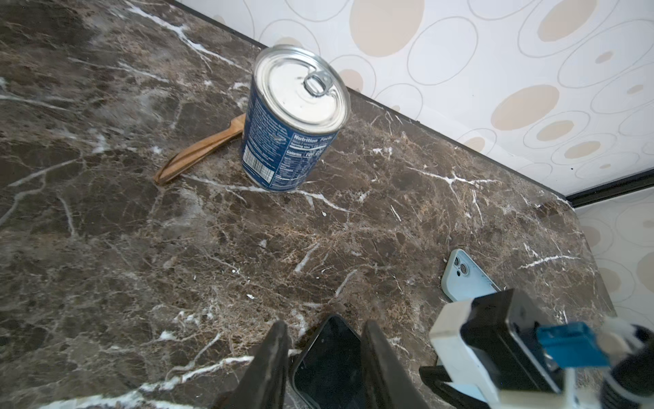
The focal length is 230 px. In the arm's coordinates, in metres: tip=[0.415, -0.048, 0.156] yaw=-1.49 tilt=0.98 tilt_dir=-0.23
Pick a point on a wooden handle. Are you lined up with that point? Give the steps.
Wooden handle: pixel (191, 155)
Spot straight below the gripper: (256, 328)
Offset right in the picture ≈ -0.085 m
Offset up in the picture ≈ 0.151 m
Picture right, in the arm's axes = (cos(yaw), sin(yaw)) = (cos(-1.49), sin(-1.49)) = (0.081, -0.997)
Picture up, in the arm's axes = (-sin(yaw), cos(yaw)) = (0.997, 0.081)
Move = offset right × picture right + offset up × picture up = -0.085 × (0.081, -0.997) + 0.151 × (0.997, 0.081) = (0.144, 0.097) m
New position = tip + move = (0.415, -0.048) + (0.144, 0.097) = (0.559, 0.049) m
Distance to move = √(0.144² + 0.097²) = 0.174 m
Lined up (within 0.02 m)? 0.174 ≥ 0.02, so no
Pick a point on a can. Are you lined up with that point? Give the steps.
Can: pixel (298, 105)
Spot straight below the gripper: (256, 328)
Offset right in the picture ≈ -0.004 m
Offset up in the picture ≈ 0.154 m
Picture right, in the arm's axes = (cos(yaw), sin(yaw)) = (cos(-1.49), sin(-1.49)) = (0.081, -0.997)
Picture up, in the arm's axes = (-sin(yaw), cos(yaw)) = (0.997, 0.081)
Move = offset right × picture right + offset up × picture up = -0.004 × (0.081, -0.997) + 0.154 × (0.997, 0.081) = (0.153, 0.016) m
New position = tip + move = (0.415, -0.048) + (0.153, 0.016) = (0.568, -0.032) m
Distance to move = √(0.153² + 0.016²) = 0.154 m
Lined up (within 0.02 m)? 0.154 ≥ 0.02, so no
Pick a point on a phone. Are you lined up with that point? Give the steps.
Phone: pixel (325, 377)
Spot straight below the gripper: (256, 328)
Offset right in the picture ≈ 0.068 m
Offset up in the picture ≈ -0.040 m
Picture right, in the arm's axes = (cos(yaw), sin(yaw)) = (cos(-1.49), sin(-1.49)) = (0.081, -0.997)
Picture up, in the arm's axes = (-sin(yaw), cos(yaw)) = (0.997, 0.081)
Move = offset right × picture right + offset up × picture up = 0.068 × (0.081, -0.997) + (-0.040) × (0.997, 0.081) = (-0.034, -0.071) m
New position = tip + move = (0.415, -0.048) + (-0.034, -0.071) = (0.381, -0.119) m
Distance to move = √((-0.034)² + (-0.071)²) = 0.079 m
Lined up (within 0.02 m)? 0.079 ≥ 0.02, so no
